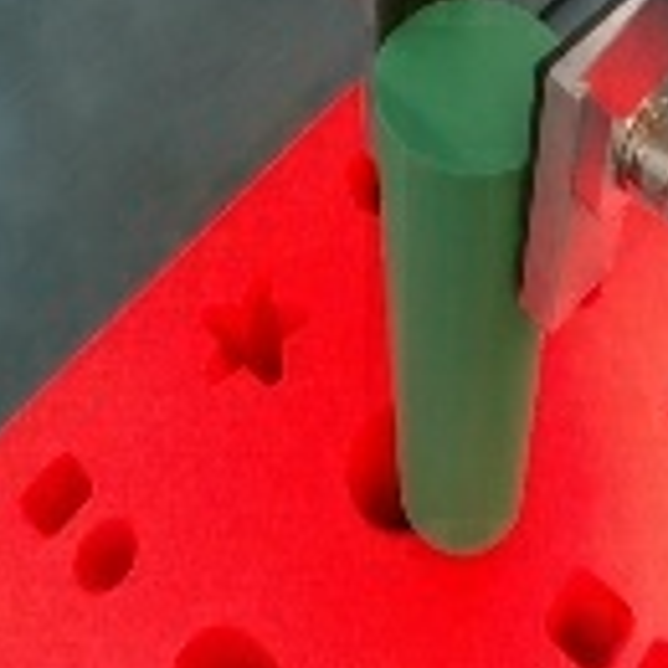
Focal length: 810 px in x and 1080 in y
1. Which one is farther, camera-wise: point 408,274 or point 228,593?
point 228,593
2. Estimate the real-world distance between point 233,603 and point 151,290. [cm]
9.8cm
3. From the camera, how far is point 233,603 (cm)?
22.3cm
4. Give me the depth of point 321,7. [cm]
35.7cm
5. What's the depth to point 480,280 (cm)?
13.4cm
